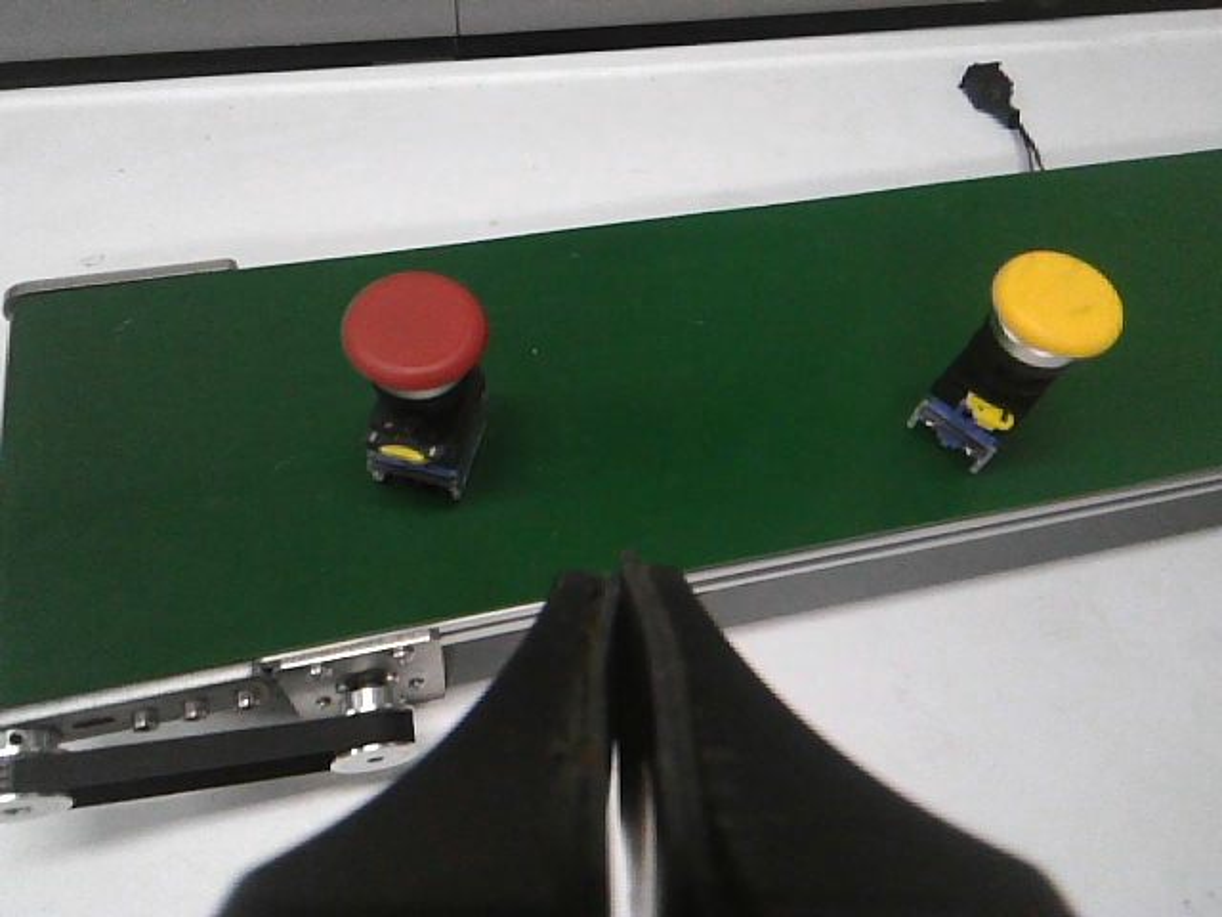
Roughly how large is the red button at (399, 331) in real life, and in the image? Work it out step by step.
Actual span: about 3.8 cm
Opposite edges: (342, 331), (487, 331)
Apparent span = 487 - 342 = 145 px
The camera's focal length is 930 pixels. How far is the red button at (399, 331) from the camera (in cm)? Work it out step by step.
Depth = focal length * actual span / apparent span = 930 * 3.8 / 145 = 24.4 cm
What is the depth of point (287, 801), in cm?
32.2
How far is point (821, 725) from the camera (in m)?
0.35
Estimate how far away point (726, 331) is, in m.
0.35
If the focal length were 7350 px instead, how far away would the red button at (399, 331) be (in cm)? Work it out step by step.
Depth = focal length * actual span / apparent span = 7350 * 3.8 / 145 = 192.6 cm
